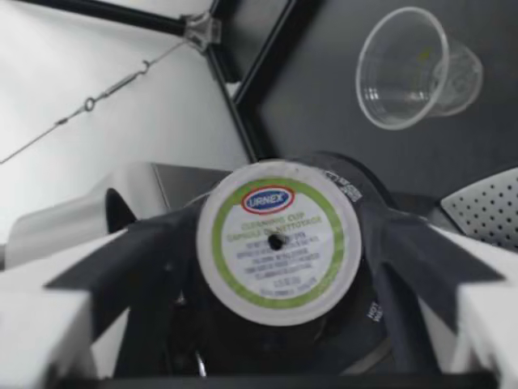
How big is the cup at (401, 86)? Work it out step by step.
Real size ≈ 8.5 cm
Endpoints: (370, 120), (448, 37)
Size in the image = √((448 − 370)² + (120 − 37)²) = 114 px
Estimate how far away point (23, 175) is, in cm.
55.0
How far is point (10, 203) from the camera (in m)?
0.53
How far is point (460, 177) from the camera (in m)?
0.42
